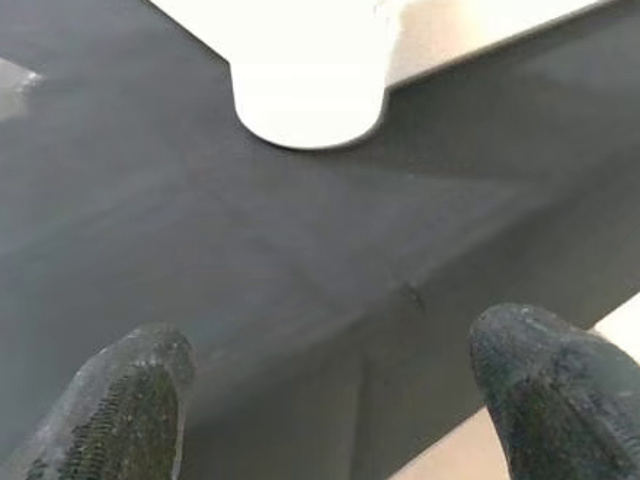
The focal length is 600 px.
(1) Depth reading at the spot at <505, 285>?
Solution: About 8.4 inches from the camera.
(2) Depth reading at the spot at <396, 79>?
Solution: About 10.4 inches from the camera.
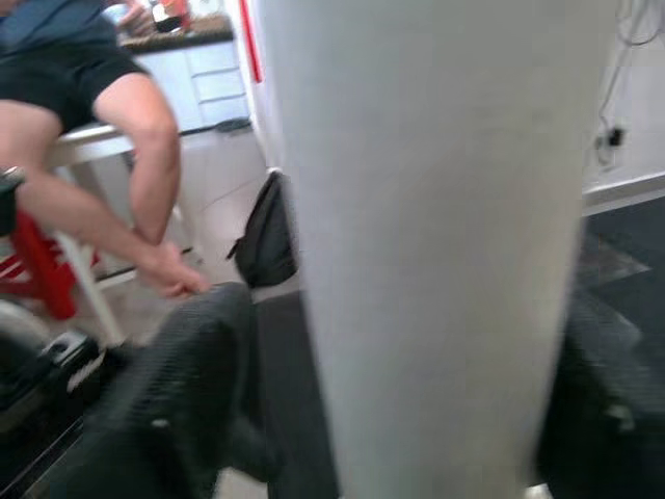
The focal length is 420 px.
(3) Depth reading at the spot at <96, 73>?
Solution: About 35.9 inches from the camera.
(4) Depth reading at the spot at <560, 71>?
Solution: About 1.7 inches from the camera.
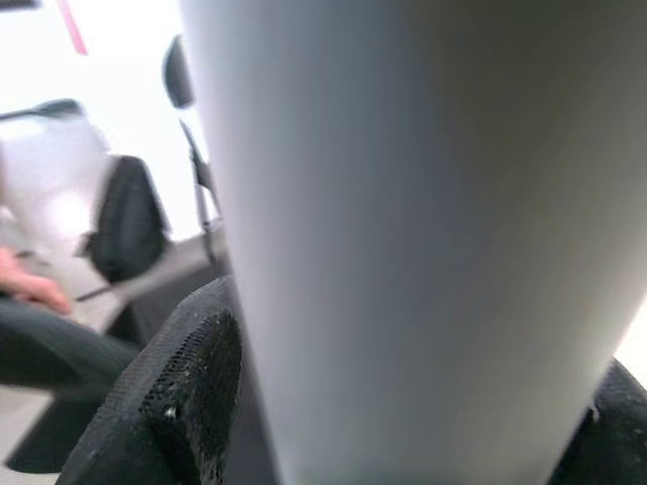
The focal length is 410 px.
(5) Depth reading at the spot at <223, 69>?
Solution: About 1.8 inches from the camera.
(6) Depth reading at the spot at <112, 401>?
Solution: About 2.3 inches from the camera.
